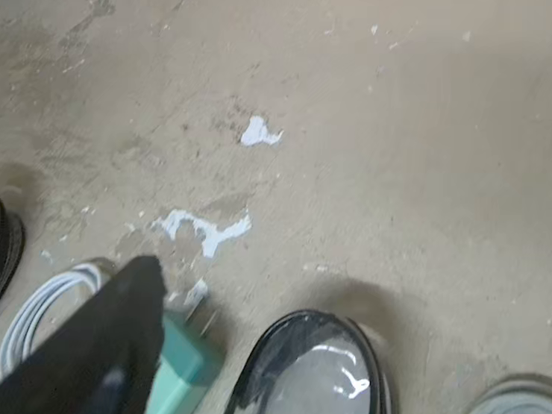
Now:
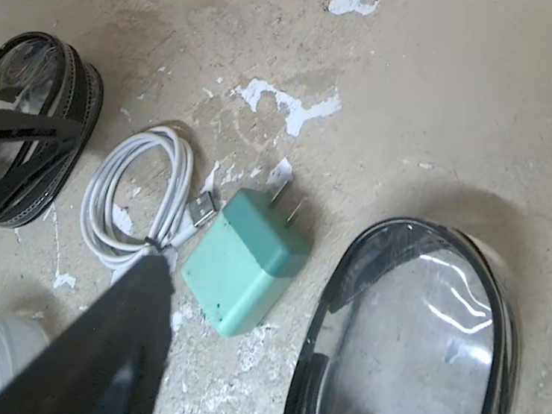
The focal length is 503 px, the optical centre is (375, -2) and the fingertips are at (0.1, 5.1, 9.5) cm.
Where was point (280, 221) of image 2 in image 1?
[195, 334]
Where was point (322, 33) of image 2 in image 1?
[235, 162]
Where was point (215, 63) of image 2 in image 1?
[138, 198]
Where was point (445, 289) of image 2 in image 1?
[338, 373]
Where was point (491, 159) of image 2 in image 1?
[374, 255]
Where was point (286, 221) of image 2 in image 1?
[201, 333]
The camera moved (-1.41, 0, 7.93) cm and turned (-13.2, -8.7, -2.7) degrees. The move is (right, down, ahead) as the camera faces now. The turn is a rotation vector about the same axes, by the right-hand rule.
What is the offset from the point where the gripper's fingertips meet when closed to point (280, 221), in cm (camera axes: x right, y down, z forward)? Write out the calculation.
In image 1: (195, 334)
Lens distortion: small, but non-square pixels can throw off triangulation
Depth ≈ 24.1 cm
Right of the camera ≈ -4.6 cm
Down from the camera ≈ 10.0 cm
Offset = (right, down, depth) − fingertips = (-4.6, 10.0, 24.1) − (0.1, 5.1, 9.5) = (-4.7, 4.9, 14.6) cm
If I closed now, would that point be between the fingertips? no
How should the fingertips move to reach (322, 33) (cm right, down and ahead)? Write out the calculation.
In image 1: (235, 162)
Lens distortion: small
Corrected for the turn = (235, 162) rotated by (13.2, 8.7, 2.7) degrees = (315, 33)
Parallax in x = 315 − 322 = -7 px, too small to triangulate
Depth ≈ 29.5 cm
Right of the camera ≈ -3.1 cm
Down from the camera ≈ 1.9 cm
Offset = (right, down, depth) − fingertips = (-3.1, 1.9, 29.5) − (0.1, 5.1, 9.5) = (-3.2, -3.2, 20.0) cm
If I closed now, would that point be between the fingertips? no
